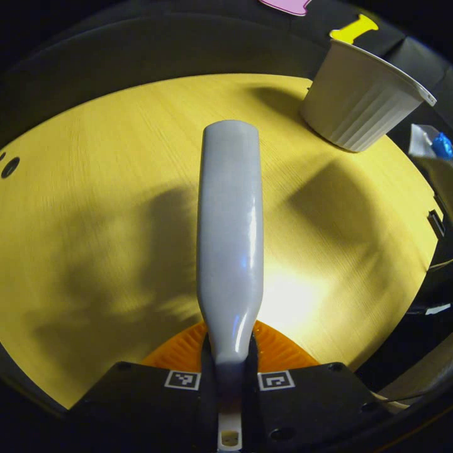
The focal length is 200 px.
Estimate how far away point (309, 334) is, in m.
0.15
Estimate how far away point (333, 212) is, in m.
0.20
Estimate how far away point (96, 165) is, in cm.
16.8
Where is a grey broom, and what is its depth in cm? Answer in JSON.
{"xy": [229, 232], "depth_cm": 9.2}
